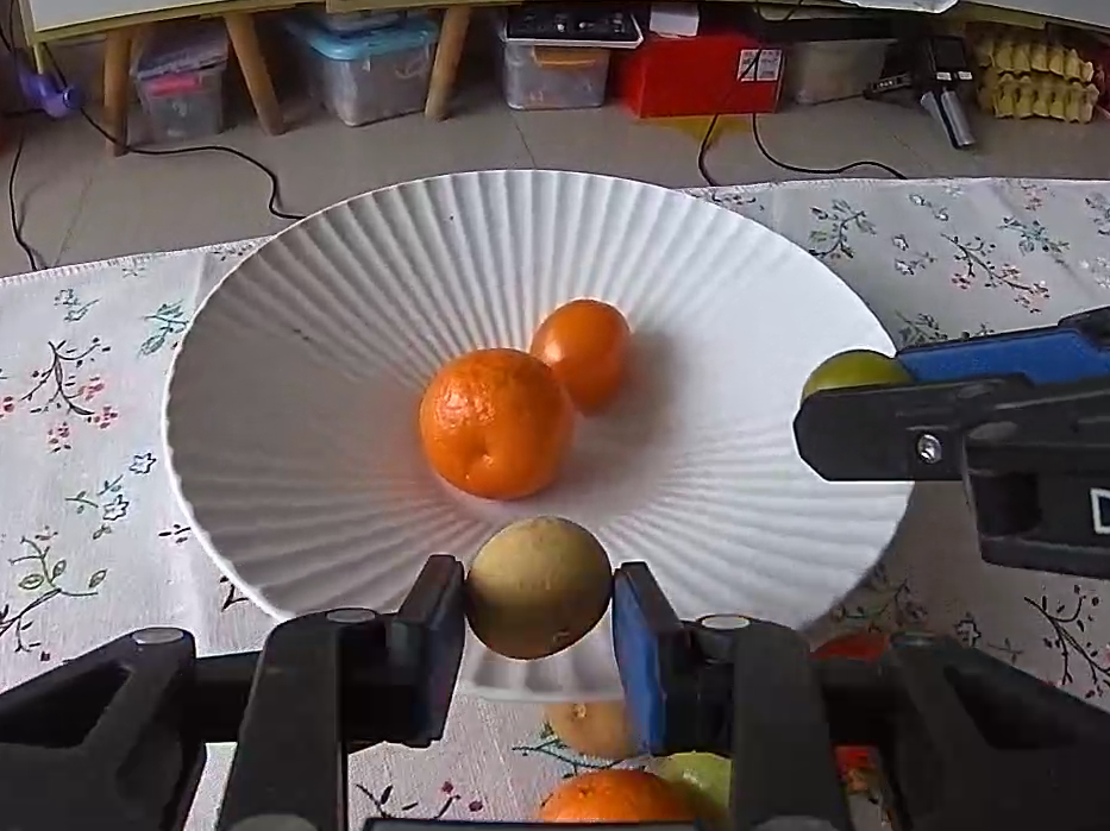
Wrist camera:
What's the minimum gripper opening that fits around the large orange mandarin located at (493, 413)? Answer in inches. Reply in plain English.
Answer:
The width across the large orange mandarin located at (493, 413) works out to 1.6 in.
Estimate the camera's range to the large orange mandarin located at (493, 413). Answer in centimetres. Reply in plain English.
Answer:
Relative to the camera, the large orange mandarin located at (493, 413) sits at a depth of 22.6 cm.
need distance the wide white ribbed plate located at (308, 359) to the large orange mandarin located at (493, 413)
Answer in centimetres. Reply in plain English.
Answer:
The segment joining the wide white ribbed plate located at (308, 359) and the large orange mandarin located at (493, 413) has a length of 6.8 cm.
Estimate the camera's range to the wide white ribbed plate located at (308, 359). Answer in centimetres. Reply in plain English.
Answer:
The z-distance from the camera to the wide white ribbed plate located at (308, 359) is 26.0 cm.
